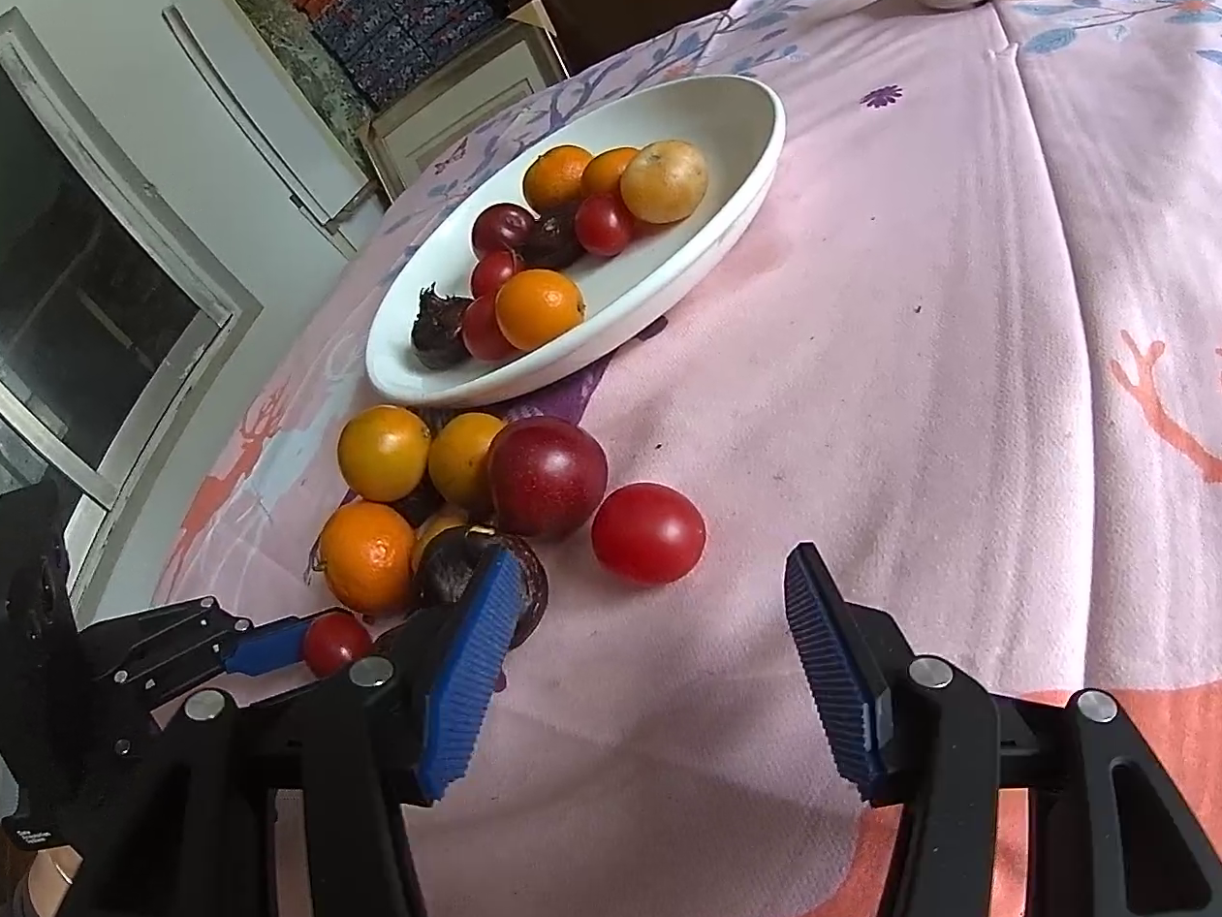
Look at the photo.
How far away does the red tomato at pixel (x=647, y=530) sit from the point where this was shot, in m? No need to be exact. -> I'd say 0.15 m.
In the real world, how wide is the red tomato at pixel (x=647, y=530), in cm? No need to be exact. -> My estimate is 3 cm.
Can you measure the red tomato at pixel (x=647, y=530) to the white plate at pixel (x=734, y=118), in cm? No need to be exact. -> Somewhere around 24 cm.
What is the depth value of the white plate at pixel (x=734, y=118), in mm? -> About 292 mm.
